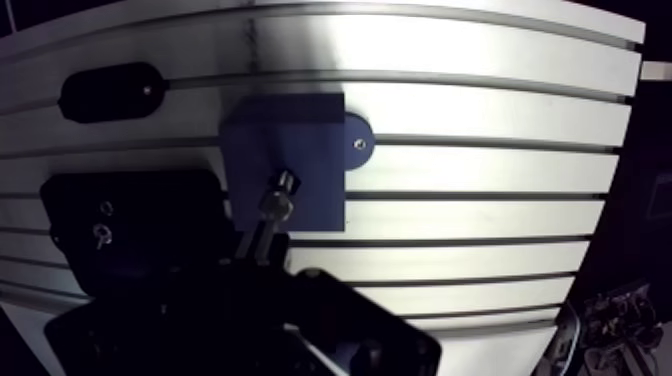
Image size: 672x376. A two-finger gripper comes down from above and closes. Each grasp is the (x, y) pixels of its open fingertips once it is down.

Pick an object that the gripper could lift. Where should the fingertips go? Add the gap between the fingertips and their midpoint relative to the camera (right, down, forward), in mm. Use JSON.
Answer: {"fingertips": [[107, 56], [117, 129]], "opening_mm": 65, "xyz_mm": [-182, -86, 271]}

